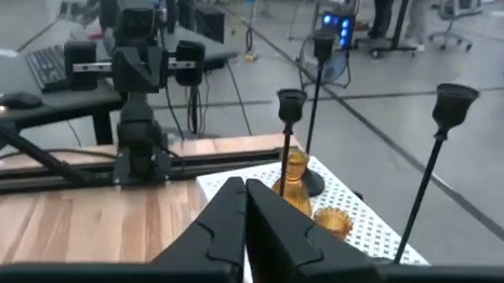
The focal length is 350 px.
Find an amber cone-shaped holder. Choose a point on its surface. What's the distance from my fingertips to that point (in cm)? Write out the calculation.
Where the fingertips would meet: at (245, 192), depth ≈ 10.9 cm
Amber cone-shaped holder: at (332, 218), depth ≈ 35.5 cm
Ahead = object depth − fingertip depth = 35.5 − 10.9 = 24.6 cm
Right of the fingertips ≈ 11.2 cm
Down from the fingertips ≈ 6.9 cm
Distance = √(ahead² + right² + down²) = √(24.6² + 11.2² + 6.9²) = 27.9 cm
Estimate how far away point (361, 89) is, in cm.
368.2
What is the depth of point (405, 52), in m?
4.931
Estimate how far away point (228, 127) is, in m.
2.862
